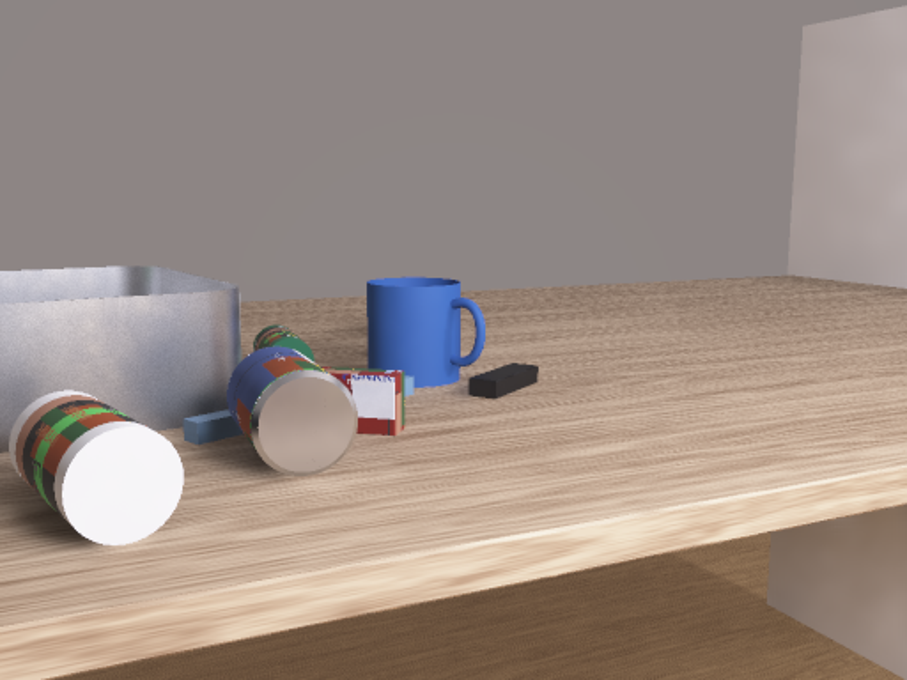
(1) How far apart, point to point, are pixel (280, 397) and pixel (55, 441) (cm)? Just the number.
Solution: 14.7
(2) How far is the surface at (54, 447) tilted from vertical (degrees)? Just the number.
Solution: 35
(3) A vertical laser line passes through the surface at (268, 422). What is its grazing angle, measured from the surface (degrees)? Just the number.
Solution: 1
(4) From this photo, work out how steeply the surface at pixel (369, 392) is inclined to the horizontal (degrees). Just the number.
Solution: 90
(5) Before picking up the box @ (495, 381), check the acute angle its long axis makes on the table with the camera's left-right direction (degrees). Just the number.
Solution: 59
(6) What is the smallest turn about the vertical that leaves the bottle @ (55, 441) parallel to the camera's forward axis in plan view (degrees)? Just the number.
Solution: 38
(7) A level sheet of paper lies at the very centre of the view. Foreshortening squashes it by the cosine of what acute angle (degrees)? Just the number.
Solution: 81
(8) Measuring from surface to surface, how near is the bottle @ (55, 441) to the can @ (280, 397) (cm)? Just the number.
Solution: 7.0
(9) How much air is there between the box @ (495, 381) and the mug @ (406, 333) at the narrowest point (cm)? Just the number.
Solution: 1.7
